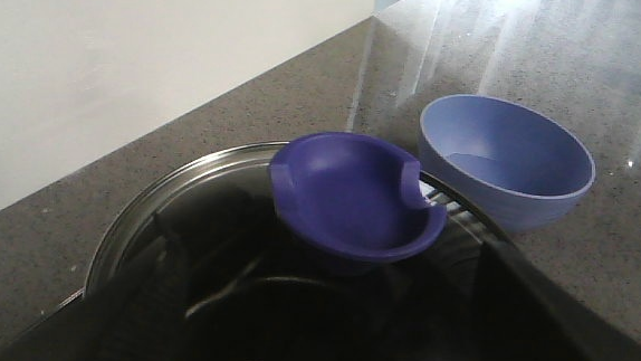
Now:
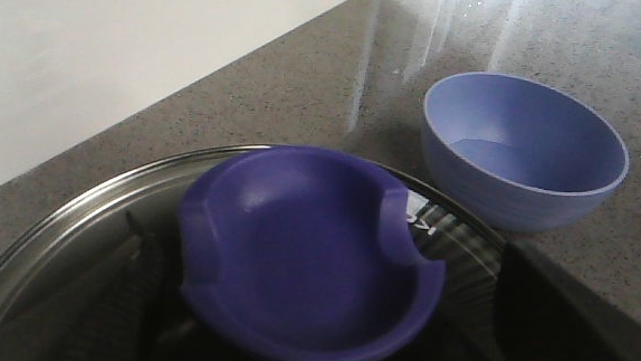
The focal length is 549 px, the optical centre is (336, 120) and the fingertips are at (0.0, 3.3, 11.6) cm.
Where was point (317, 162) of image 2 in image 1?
[356, 143]
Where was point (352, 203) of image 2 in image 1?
[379, 170]
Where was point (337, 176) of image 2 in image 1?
[371, 152]
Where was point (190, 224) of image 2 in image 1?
[277, 178]
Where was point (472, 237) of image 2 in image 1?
[463, 212]
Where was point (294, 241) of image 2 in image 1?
[341, 191]
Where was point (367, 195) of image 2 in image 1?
[392, 165]
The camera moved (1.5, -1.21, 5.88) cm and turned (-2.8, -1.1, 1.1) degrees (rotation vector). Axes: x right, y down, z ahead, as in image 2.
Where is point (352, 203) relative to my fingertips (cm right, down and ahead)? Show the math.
Match in image 1: (379, 170)
Lens distortion: small
With the camera's turn undone = (379, 170) rotated by (2.8, 1.1, -1.1) degrees = (390, 142)
Parallax in y = 142 − 203 = -61 px
Pixels from centre = 142 − 120 = 22 px
Depth = (focal length × move down − pixels from centre × move ahead) / parallax = (549 × (-1.21) − 22 × 5.88) / (-61) = (-664.29 − 129.36) / (-61) = -793.65 / (-61) = 13.0 cm
Right of the camera = (x − centre x) × depth / focal length = (352 − 336) × 13.0 / 549 = 0.4 cm
Down from the camera = (y − centre y) × depth / focal length = (203 − 120) × 13.0 / 549 = 2.0 cm
From the fingertips = (right, down, depth) − fingertips = (0.4, 2.0, 13.0) − (0.0, 3.3, 11.6) = (0.4, -1.3, 1.4) cm
Between the fingers? no
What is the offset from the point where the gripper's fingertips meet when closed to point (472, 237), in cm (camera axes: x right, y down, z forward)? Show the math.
Match in image 1: (463, 212)
Lens distortion: small
With the camera's turn undone = (463, 212) rotated by (2.8, 1.1, -1.1) degrees = (475, 182)
Parallax in y = 182 − 237 = -55 px
Pixels from centre = 182 − 120 = 62 px
Depth = (focal length × move down − pixels from centre × move ahead) / parallax = (549 × (-1.21) − 62 × 5.88) / (-55) = (-664.29 − 364.56) / (-55) = -1028.85 / (-55) = 18.7 cm
Right of the camera = (x − centre x) × depth / focal length = (472 − 336) × 18.7 / 549 = 4.6 cm
Down from the camera = (y − centre y) × depth / focal length = (237 − 120) × 18.7 / 549 = 4.0 cm
From the fingertips = (right, down, depth) − fingertips = (4.6, 4.0, 18.7) − (0.0, 3.3, 11.6) = (4.6, 0.7, 7.1) cm
Between the fingers? no
